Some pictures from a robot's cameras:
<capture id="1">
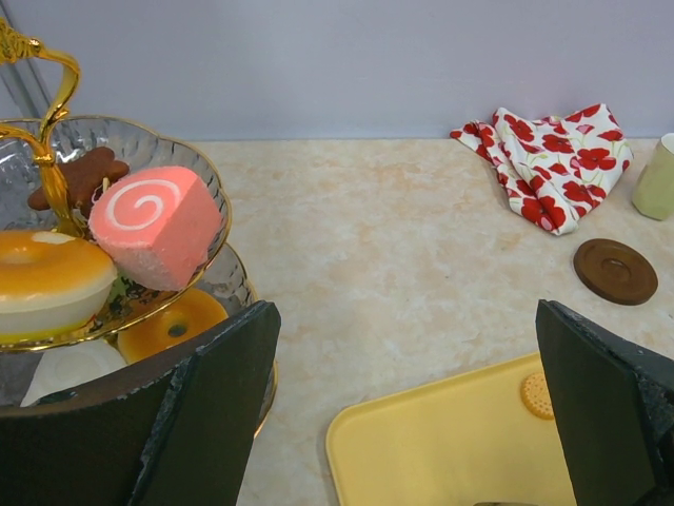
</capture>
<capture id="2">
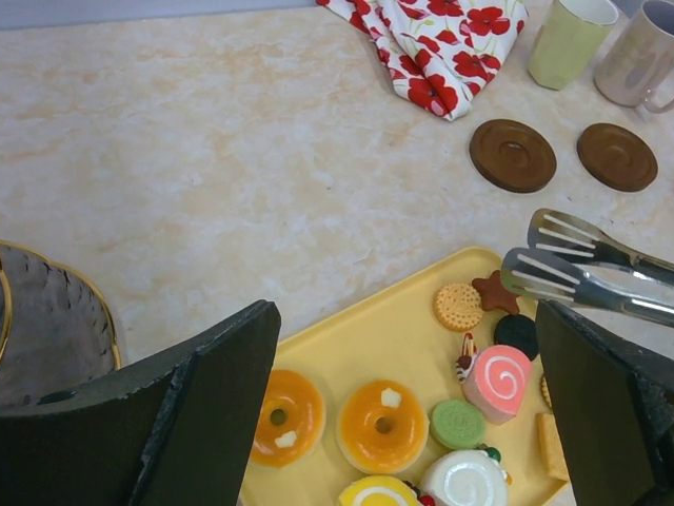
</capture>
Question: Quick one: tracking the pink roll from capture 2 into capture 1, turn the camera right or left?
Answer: left

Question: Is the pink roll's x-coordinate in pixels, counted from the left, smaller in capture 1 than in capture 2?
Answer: yes

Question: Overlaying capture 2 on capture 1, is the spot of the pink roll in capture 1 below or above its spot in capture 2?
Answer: above

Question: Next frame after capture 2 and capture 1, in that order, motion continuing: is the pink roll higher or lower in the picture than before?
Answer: higher

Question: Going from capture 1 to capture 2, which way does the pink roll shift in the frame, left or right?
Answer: right

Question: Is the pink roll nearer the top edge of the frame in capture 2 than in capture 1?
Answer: no

